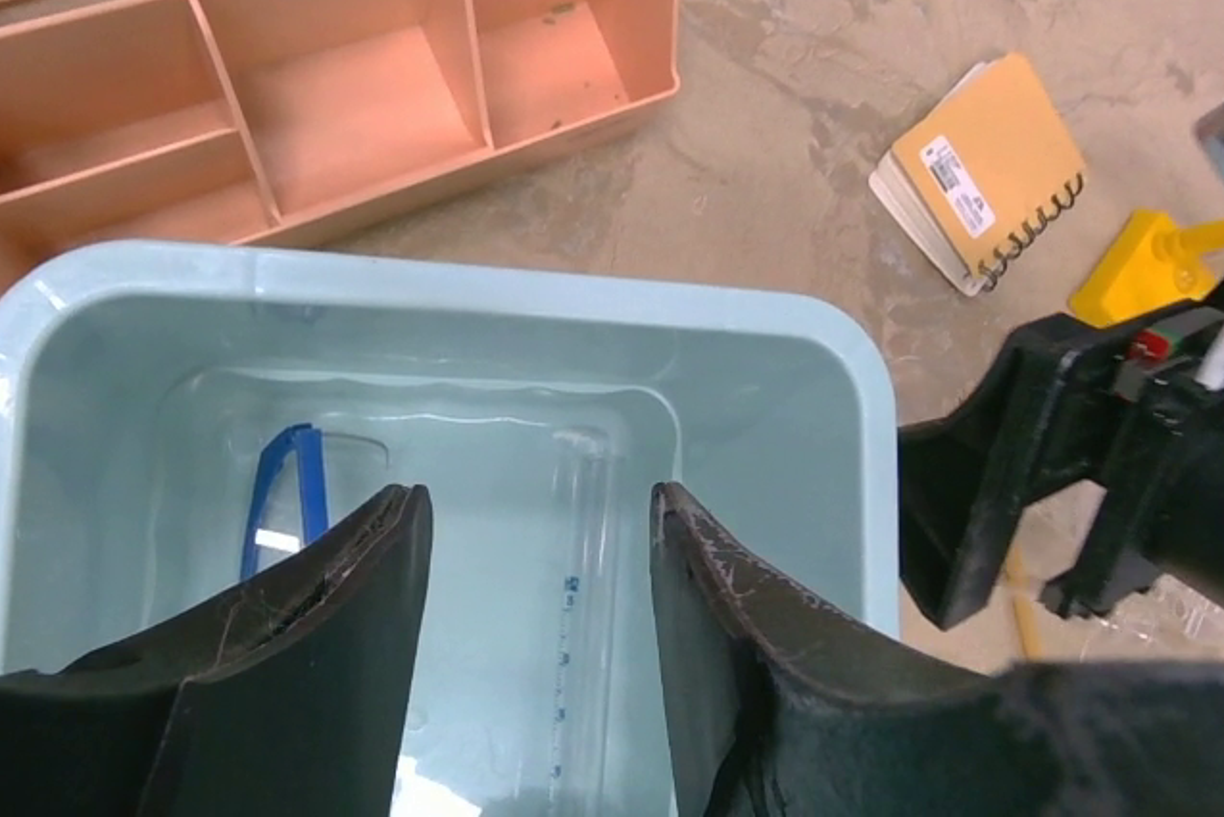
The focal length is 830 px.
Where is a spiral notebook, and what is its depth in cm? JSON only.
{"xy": [979, 177], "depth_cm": 40.4}
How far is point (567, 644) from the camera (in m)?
0.33
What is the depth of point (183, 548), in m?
0.28
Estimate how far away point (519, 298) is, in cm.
19.1
